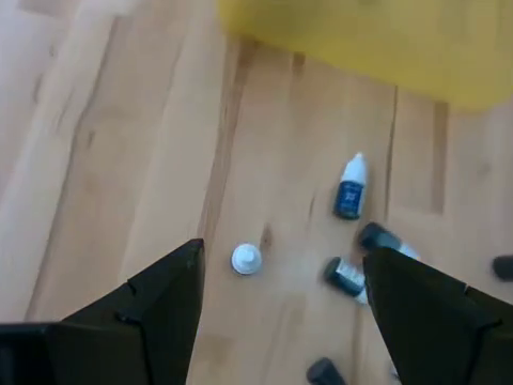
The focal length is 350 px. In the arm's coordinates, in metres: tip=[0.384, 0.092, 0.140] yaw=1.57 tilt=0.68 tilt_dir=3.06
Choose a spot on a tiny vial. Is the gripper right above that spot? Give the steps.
Tiny vial: at (343, 276)
Going straight down, the gripper lands at: (260, 286)
Offset right in the picture ≈ 0.052 m
Offset up in the picture ≈ 0.006 m
Picture right, in the arm's axes = (cos(yaw), sin(yaw)) = (cos(1.57), sin(1.57)) = (0.001, 1.000)
Picture up, in the arm's axes = (-sin(yaw), cos(yaw)) = (-1.000, 0.001)
Move = offset right × picture right + offset up × picture up = 0.052 × (0.001, 1.000) + 0.006 × (-1.000, 0.001) = (-0.006, 0.052) m
Target = tip + move = (0.384, 0.092) + (-0.006, 0.052) = (0.378, 0.144) m
Length of the move = √((-0.006)² + 0.052²) = 0.052 m
Lined up (within 0.02 m)? 0.052 ≥ 0.02, so no
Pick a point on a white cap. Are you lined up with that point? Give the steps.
White cap: at (246, 258)
Going straight down, the gripper lands at: (260, 286)
Offset right in the picture ≈ -0.011 m
Offset up in the picture ≈ 0.014 m
Picture right, in the arm's axes = (cos(yaw), sin(yaw)) = (cos(1.57), sin(1.57)) = (0.001, 1.000)
Picture up, in the arm's axes = (-sin(yaw), cos(yaw)) = (-1.000, 0.001)
Move = offset right × picture right + offset up × picture up = -0.011 × (0.001, 1.000) + 0.014 × (-1.000, 0.001) = (-0.014, -0.011) m
Target = tip + move = (0.384, 0.092) + (-0.014, -0.011) = (0.370, 0.081) m
Length of the move = √((-0.014)² + (-0.011)²) = 0.018 m
Lined up (within 0.02 m)? 0.018 < 0.02, so yes
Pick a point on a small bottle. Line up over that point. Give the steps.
Small bottle: at (353, 182)
Going straight down, the gripper lands at: (260, 286)
Offset right in the picture ≈ 0.062 m
Offset up in the picture ≈ 0.069 m
Picture right, in the arm's axes = (cos(yaw), sin(yaw)) = (cos(1.57), sin(1.57)) = (0.001, 1.000)
Picture up, in the arm's axes = (-sin(yaw), cos(yaw)) = (-1.000, 0.001)
Move = offset right × picture right + offset up × picture up = 0.062 × (0.001, 1.000) + 0.069 × (-1.000, 0.001) = (-0.069, 0.062) m
Target = tip + move = (0.384, 0.092) + (-0.069, 0.062) = (0.315, 0.154) m
Length of the move = √((-0.069)² + 0.062²) = 0.093 m
Lined up before the move (within 0.02 m)? 0.093 ≥ 0.02, so no
